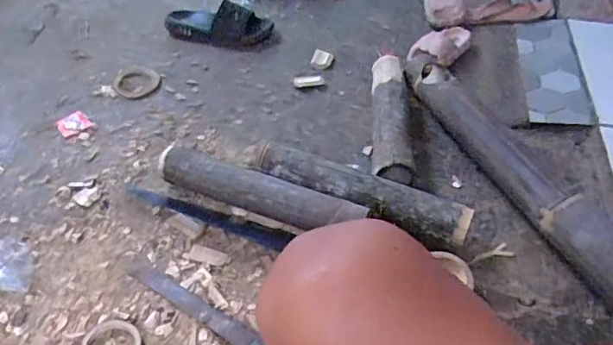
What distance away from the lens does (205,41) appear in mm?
1137

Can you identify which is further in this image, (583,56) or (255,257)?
(583,56)

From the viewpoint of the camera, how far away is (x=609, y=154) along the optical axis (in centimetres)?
98.9

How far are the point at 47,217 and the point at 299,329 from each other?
67.8 cm

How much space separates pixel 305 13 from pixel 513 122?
0.570 meters

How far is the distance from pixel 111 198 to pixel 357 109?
1.601 ft

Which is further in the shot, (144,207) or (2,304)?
(144,207)

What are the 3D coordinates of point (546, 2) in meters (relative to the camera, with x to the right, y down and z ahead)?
(0.592, -0.420, 1.247)

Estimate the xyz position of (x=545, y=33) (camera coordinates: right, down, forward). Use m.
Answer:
(0.537, -0.314, 1.140)

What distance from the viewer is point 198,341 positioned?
69.2 cm

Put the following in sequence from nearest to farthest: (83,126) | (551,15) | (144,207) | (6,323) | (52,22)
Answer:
(6,323) < (144,207) < (83,126) < (52,22) < (551,15)

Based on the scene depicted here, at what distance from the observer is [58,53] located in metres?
1.053

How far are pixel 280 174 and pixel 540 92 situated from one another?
0.601 metres

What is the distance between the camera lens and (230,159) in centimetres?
90.4

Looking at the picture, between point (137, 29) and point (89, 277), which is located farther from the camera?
point (137, 29)

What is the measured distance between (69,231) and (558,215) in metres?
0.744

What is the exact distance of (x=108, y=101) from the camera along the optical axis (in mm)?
1027

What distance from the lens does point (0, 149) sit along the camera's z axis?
0.910 metres

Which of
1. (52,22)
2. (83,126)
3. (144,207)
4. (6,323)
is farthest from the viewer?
(52,22)

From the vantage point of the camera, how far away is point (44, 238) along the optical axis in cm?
78.9

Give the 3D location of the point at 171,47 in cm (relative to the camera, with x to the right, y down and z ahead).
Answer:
(-29.3, -27.3, 110.0)

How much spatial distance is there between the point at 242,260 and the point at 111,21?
0.651 metres

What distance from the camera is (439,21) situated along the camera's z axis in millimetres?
1231
